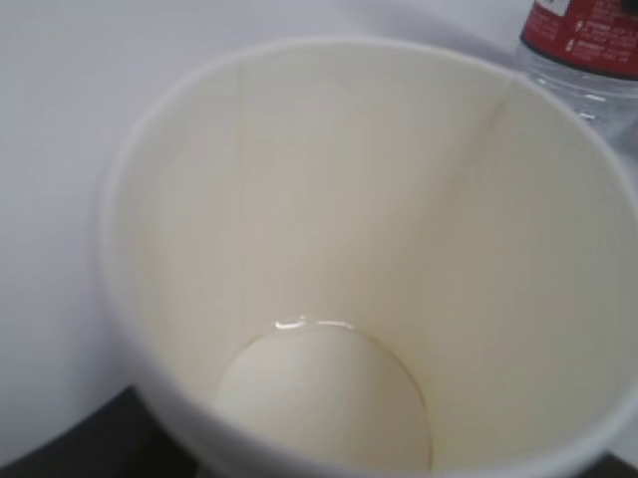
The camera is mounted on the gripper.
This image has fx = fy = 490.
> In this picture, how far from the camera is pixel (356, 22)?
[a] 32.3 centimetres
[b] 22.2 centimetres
a
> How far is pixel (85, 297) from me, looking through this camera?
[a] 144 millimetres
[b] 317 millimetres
a
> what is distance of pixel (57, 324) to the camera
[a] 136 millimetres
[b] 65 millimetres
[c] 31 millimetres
a
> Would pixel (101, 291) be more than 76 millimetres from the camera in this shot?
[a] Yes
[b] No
a
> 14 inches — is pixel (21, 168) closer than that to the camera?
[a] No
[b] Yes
b
